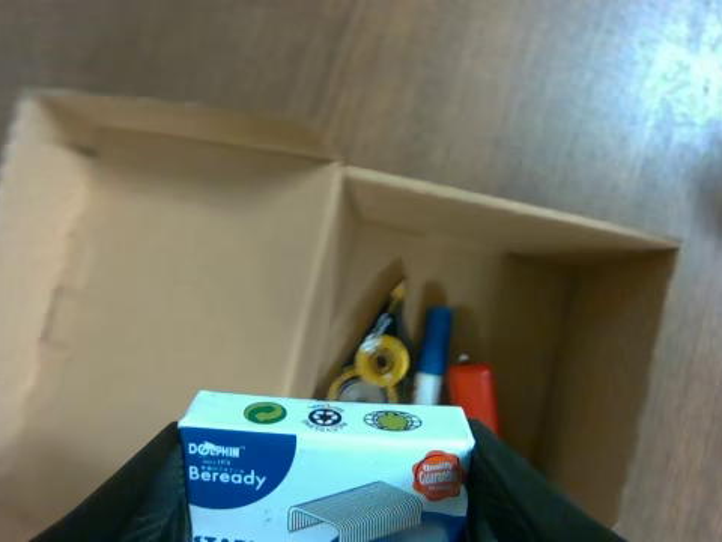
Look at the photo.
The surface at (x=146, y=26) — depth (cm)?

31.1 centimeters.

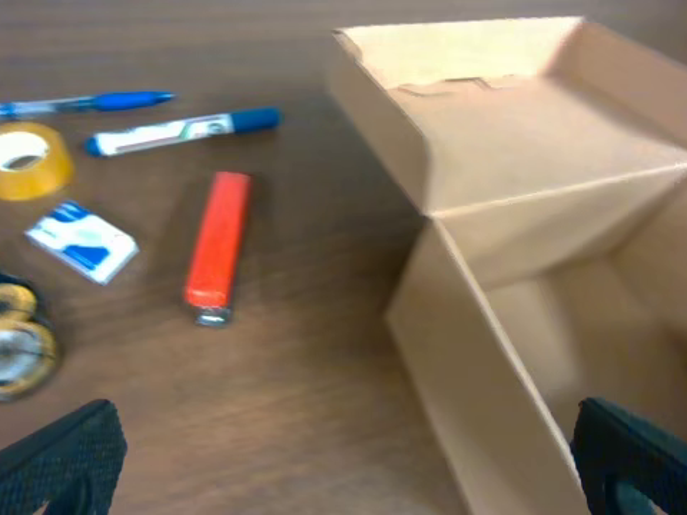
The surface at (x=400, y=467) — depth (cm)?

24.7 centimeters.

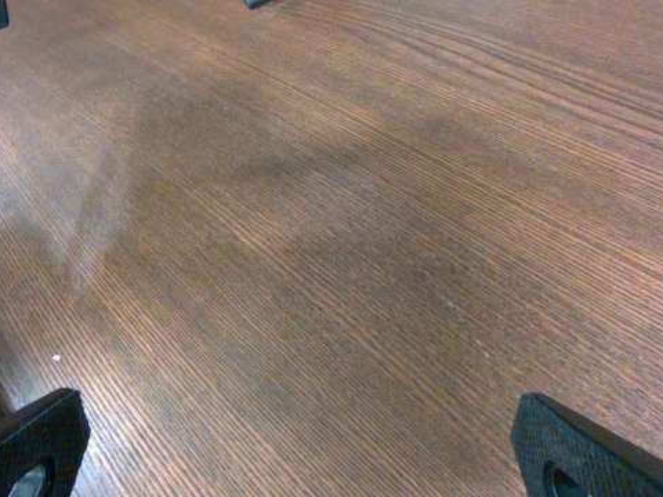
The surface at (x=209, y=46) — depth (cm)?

35.2 centimeters.

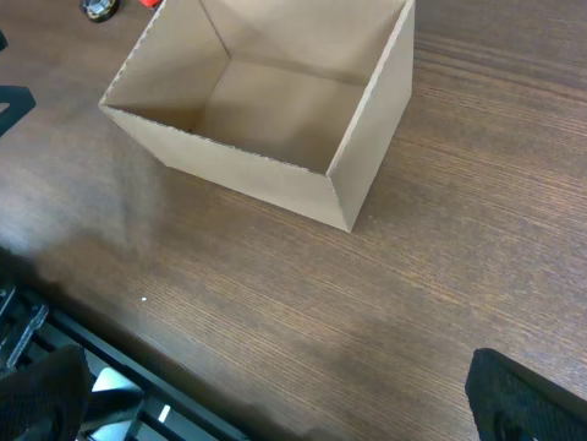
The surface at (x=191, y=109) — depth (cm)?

38.1 centimeters.

